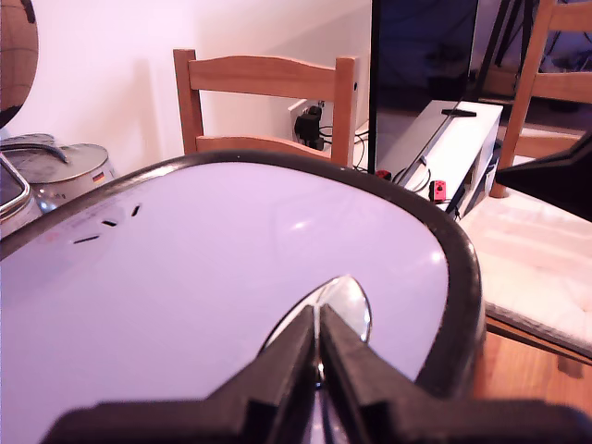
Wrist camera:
Q1. Work out how much farther the spot at pixel 141,45 lies from the camera than the spot at pixel 298,349 does. In millimetres, please. No need to be exact. Reply in plain English.
A1. Looks like 612mm.

Q2. The spot at pixel 511,370 is how far from the camera in millimetres? No need to be exact. Reply in plain English.
A2. Depth: 356mm.

Q3. How far into the scene is the spot at pixel 27,178, counting from the camera in millimetres? No need to be exact. Reply in plain English.
A3. Roughly 449mm from the viewpoint.

Q4. Depth check: which is nearer the camera, the spot at pixel 235,62 or the spot at pixel 442,178? Reply in plain English.
A4. The nearer one is the spot at pixel 235,62.

Q5. Guess how far the spot at pixel 309,385 is from the lens. In millimetres, please. No need to be exact. Reply in plain English.
A5. I'd estimate 110mm.

Q6. Distance between the spot at pixel 309,385 and the spot at pixel 442,178 please
In millimetres, please. No need to be exact. Reply in plain English.
A6. About 1143mm apart.

Q7. distance between the spot at pixel 27,178 and the spot at pixel 511,370 in millimetres? No need to be exact. Reply in plain English.
A7. roughly 508mm

